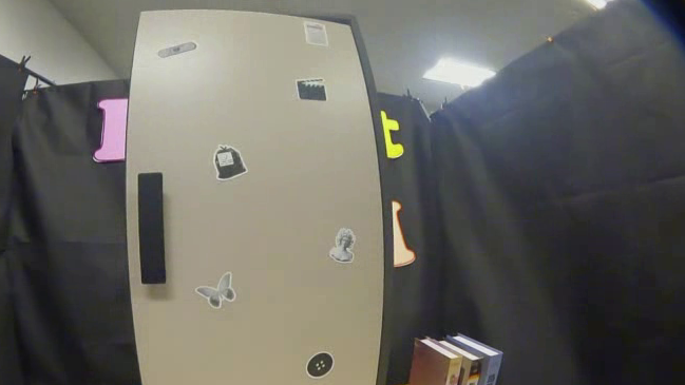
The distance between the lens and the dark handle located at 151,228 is 0.320 m.
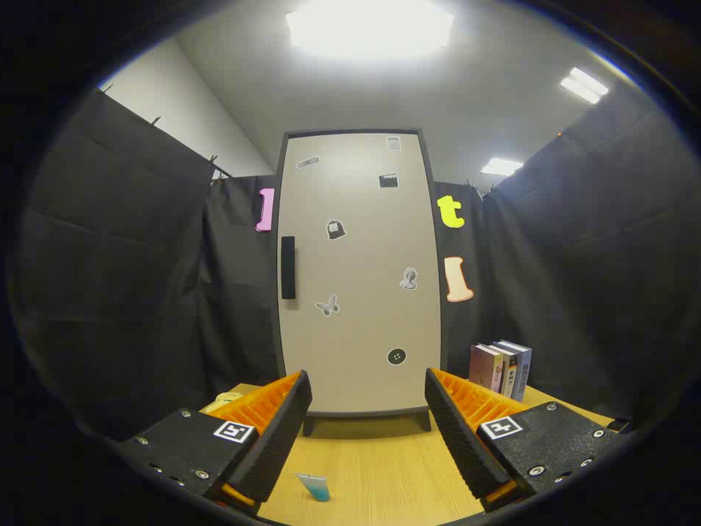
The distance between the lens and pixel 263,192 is 1.389 m.
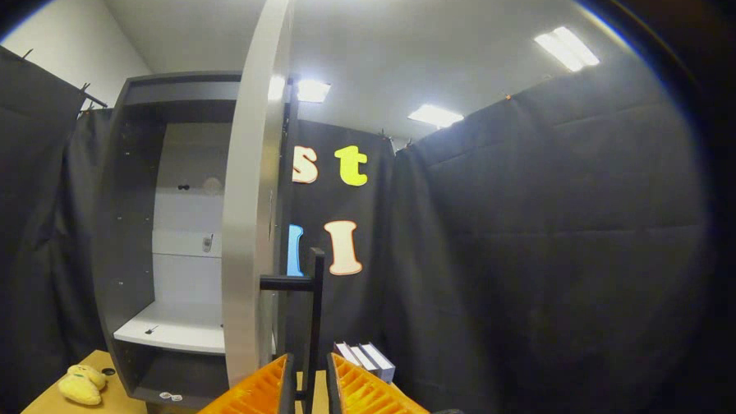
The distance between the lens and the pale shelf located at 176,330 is 0.408 m.
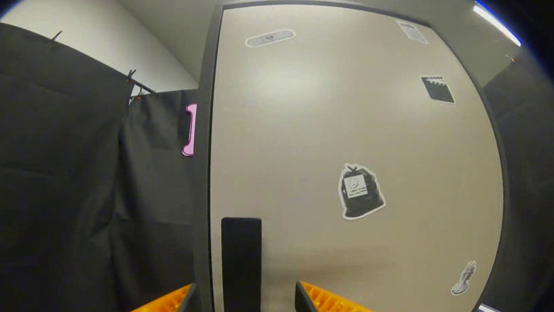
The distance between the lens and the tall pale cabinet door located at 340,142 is 0.185 m.
